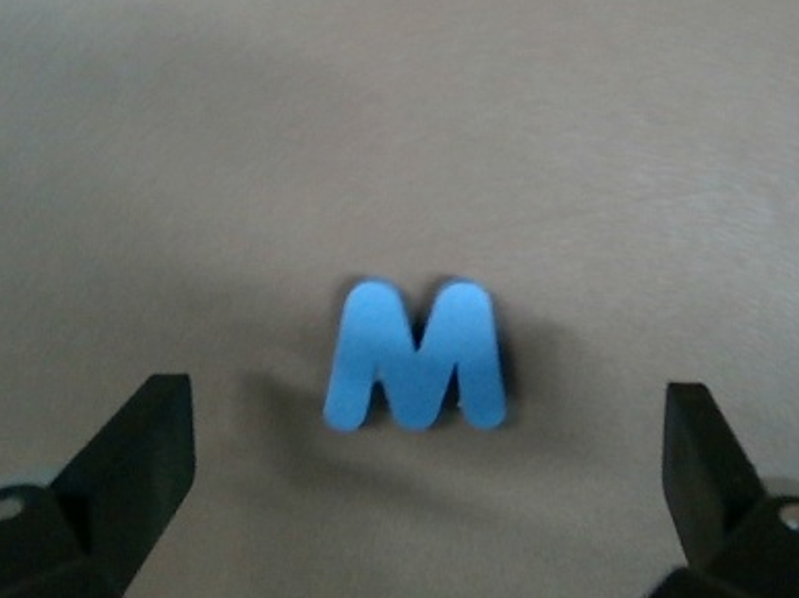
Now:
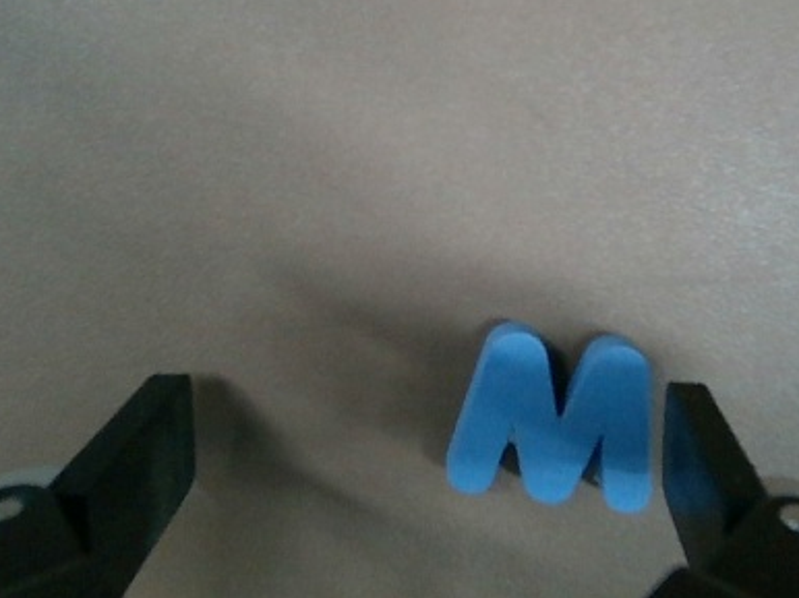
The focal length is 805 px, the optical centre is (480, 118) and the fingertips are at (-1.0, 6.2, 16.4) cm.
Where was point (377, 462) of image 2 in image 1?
[266, 416]
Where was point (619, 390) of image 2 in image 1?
[467, 322]
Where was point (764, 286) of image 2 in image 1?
[584, 218]
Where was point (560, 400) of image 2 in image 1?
[417, 339]
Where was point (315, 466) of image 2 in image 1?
[215, 427]
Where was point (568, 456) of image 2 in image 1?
[429, 386]
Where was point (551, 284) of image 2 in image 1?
[401, 241]
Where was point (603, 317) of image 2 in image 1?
[446, 262]
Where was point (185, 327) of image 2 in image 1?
[82, 322]
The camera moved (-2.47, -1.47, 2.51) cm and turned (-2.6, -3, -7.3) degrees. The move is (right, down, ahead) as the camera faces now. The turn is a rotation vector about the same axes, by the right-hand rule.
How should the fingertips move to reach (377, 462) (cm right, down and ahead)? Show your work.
Match in image 1: (266, 416)
Lens distortion: small
Without the rotation = (266, 416) rotated by (2.6, 3, 7.3) degrees = (281, 346)
Disparity in y = 346 - 462 = -116 px
Pixels from centre = 346 - 118 = 228 px
Depth = (focal length × move down - pixels from centre × move ahead) / disparity = (805 × (-1.47) - 228 × 2.51) / (-116) = (-1183.35 - 572.28) / (-116) = -1755.63 / (-116) = 15.1 cm
Right of the camera = (x - centre x) × depth / focal length = (377 - 480) × 15.1 / 805 = -1.9 cm
Down from the camera = (y - centre y) × depth / focal length = (462 - 118) × 15.1 / 805 = 6.5 cm
Offset = (right, down, depth) - fingertips = (-1.9, 6.5, 15.1) - (-1.0, 6.2, 16.4) = (-0.9, 0.3, -1.3) cm
Between the fingers? yes
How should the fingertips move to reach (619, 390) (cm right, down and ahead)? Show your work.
Match in image 1: (467, 322)
Lens distortion: small
Without the rotation = (467, 322) rotated by (2.6, 3, 7.3) degrees = (486, 283)
Disparity in x = 486 - 619 = -133 px
Pixels from centre = 486 - 480 = 6 px
Depth = (focal length × move right - pixels from centre × move ahead) / disparity = (805 × (-2.47) - 6 × 2.51) / (-133) = (-1988.35 - 15.06) / (-133) = -2003.41 / (-133) = 15.1 cm
Right of the camera = (x - centre x) × depth / focal length = (619 - 480) × 15.1 / 805 = 2.6 cm
Down from the camera = (y - centre y) × depth / focal length = (390 - 118) × 15.1 / 805 = 5.1 cm
Offset = (right, down, depth) - fingertips = (2.6, 5.1, 15.1) - (-1.0, 6.2, 16.4) = (3.6, -1.1, -1.3) cm
Between the fingers? maybe
